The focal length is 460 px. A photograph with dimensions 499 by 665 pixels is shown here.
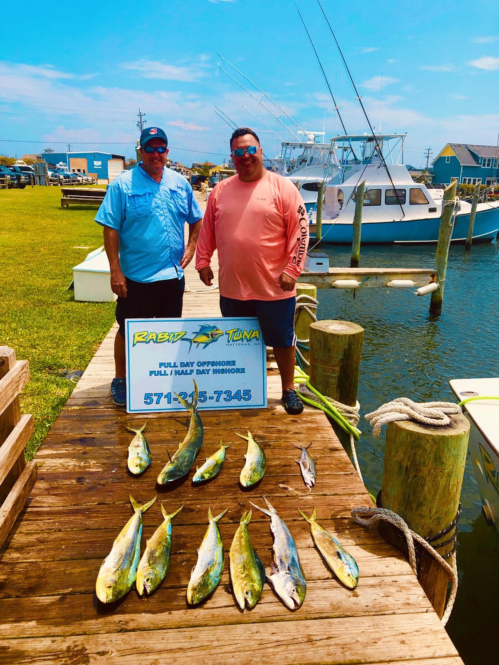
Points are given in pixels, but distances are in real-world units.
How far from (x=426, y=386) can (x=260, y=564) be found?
5.60 m

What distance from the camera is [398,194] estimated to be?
797 inches

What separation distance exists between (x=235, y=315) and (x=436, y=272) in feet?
23.8

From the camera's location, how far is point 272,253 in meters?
3.09

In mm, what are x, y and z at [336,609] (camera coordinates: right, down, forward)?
(352, 1123, 1848)

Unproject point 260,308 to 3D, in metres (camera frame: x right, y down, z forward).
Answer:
(0.08, -0.17, 3.27)

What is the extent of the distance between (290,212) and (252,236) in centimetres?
30

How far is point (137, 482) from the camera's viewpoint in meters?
2.64

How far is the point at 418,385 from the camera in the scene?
7000 mm

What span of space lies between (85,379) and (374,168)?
20543 millimetres

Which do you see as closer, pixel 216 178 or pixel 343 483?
pixel 343 483

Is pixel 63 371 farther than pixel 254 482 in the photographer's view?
Yes

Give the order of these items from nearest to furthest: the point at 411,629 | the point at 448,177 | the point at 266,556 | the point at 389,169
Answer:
the point at 411,629, the point at 266,556, the point at 389,169, the point at 448,177

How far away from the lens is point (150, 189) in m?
3.14

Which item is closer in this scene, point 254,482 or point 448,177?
point 254,482

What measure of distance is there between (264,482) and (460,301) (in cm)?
1120

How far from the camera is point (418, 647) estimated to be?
1711mm

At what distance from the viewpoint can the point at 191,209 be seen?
11.5 ft

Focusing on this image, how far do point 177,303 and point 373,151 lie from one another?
21.6 metres

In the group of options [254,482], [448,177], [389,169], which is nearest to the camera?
[254,482]

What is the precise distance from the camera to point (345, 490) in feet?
8.66

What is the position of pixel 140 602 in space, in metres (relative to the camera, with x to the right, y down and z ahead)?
(-0.44, 1.10, 1.85)

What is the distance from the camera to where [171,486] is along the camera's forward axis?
2.59 metres
